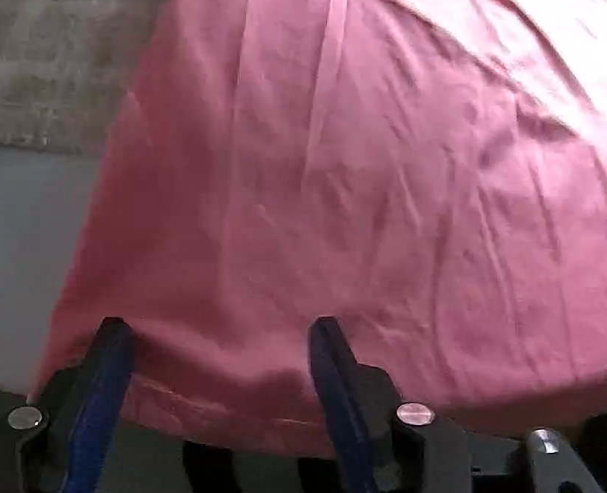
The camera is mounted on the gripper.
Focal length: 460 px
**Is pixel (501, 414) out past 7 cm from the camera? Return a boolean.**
true

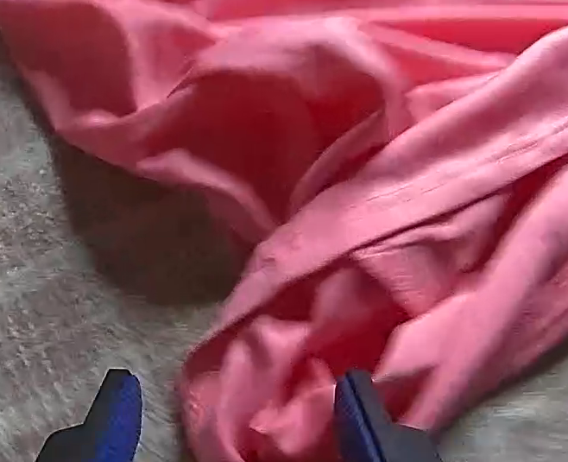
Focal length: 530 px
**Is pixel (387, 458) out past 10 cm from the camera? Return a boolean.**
false

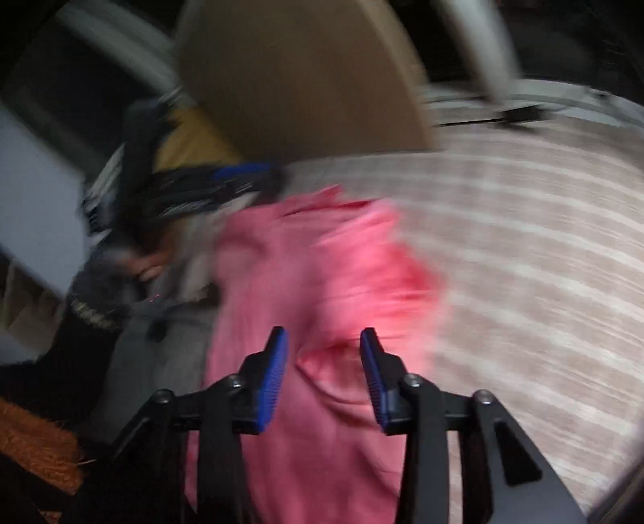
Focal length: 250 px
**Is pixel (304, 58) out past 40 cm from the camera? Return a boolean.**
false

